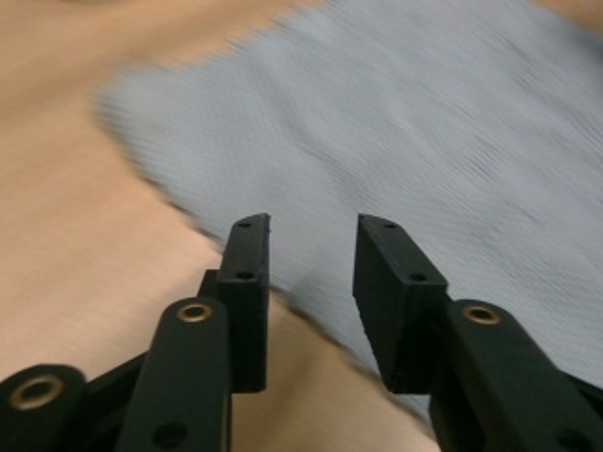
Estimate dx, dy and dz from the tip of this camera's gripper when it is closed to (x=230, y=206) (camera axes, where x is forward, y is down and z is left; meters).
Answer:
(0.028, -0.014, 0.027)

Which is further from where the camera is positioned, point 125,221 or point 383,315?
point 125,221

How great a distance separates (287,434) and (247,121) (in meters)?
0.114

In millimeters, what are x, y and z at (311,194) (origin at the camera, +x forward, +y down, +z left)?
(150, -11, -3)

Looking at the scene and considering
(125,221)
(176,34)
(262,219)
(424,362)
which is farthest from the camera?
(176,34)

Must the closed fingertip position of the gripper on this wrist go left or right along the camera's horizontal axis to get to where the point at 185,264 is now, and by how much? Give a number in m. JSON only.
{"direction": "left", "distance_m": 0.039}

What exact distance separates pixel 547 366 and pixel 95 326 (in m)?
0.110

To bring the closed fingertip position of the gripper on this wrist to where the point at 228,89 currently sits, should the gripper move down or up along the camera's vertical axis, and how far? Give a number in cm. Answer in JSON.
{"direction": "up", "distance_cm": 6.6}

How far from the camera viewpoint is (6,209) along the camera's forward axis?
0.423ft

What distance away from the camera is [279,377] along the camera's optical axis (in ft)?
0.385

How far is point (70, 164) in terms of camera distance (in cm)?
14.2

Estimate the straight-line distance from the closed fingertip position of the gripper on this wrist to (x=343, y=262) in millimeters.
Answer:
28

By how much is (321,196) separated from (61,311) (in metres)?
0.093

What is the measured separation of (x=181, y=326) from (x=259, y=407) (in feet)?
0.194

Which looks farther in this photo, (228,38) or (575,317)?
(228,38)

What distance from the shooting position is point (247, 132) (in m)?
0.161

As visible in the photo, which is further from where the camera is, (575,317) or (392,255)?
(575,317)

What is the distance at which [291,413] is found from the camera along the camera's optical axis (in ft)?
0.368

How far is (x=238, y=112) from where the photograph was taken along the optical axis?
0.166 meters

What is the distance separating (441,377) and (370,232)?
0.033 m

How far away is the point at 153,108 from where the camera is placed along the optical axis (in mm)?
161

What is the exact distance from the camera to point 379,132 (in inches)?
6.83

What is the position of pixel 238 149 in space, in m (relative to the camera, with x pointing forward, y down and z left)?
(0.156, -0.029, 0.024)

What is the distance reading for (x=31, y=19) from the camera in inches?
7.04

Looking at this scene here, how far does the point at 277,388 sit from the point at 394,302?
0.056 meters

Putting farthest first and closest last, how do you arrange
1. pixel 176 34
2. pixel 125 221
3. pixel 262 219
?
pixel 176 34 > pixel 125 221 > pixel 262 219

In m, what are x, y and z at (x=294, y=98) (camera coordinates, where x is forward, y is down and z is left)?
(0.176, -0.055, 0.003)
